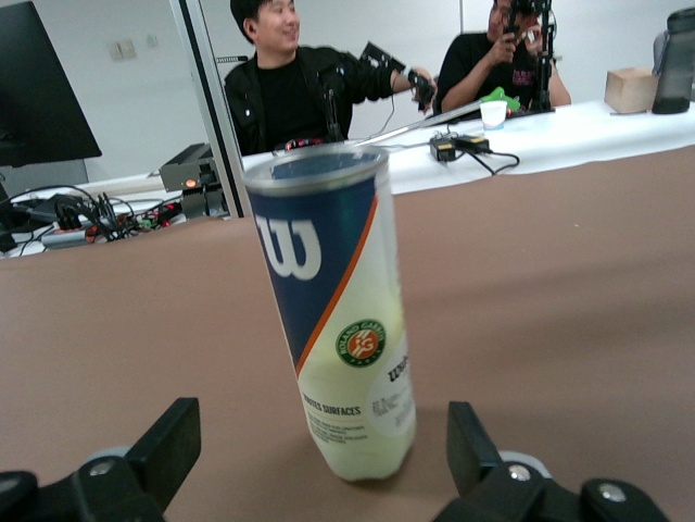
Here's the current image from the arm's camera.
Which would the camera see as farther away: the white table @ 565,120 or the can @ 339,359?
white table

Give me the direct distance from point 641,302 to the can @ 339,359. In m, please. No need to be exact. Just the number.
0.34

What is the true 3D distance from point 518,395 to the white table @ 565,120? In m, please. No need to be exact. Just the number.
1.11

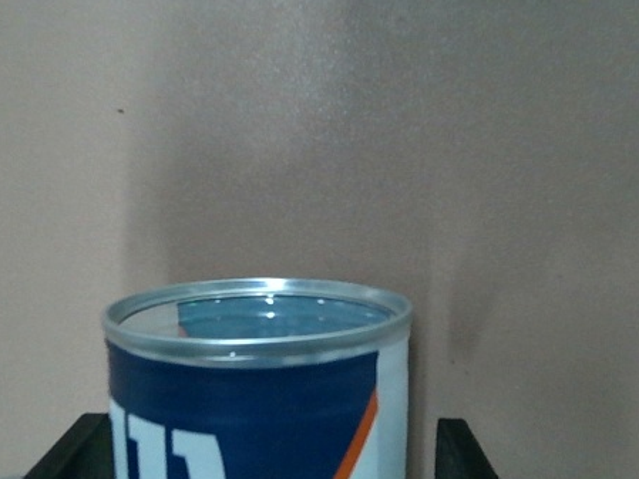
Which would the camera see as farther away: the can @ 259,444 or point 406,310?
point 406,310

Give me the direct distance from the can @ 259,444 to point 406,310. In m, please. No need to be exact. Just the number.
0.08

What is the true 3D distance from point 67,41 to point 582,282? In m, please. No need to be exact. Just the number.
0.18

